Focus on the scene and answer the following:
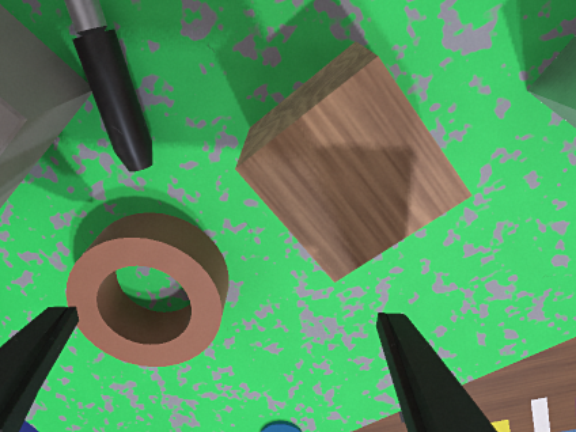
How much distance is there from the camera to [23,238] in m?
0.165

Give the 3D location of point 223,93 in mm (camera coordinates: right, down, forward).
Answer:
(-20, -38, 143)

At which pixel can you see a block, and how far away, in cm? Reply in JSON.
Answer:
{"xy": [349, 165], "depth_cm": 11.0}

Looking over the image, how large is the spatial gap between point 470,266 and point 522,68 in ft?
0.220

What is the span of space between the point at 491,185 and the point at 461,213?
13 millimetres

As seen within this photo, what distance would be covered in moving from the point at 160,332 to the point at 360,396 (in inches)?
3.45

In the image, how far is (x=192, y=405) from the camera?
198mm

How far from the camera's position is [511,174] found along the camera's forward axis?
0.501ft

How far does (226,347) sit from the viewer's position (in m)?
0.184

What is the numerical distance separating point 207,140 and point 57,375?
4.88 inches

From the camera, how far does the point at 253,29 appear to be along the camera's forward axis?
135mm

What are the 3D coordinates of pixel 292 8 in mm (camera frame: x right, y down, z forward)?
(1, -58, 133)

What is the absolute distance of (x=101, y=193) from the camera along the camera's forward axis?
0.157m

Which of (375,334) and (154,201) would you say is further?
(375,334)

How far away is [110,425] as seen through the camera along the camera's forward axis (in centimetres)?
20.4

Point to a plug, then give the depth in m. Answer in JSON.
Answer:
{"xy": [108, 75], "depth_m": 0.130}

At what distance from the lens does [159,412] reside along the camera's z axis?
0.200 meters
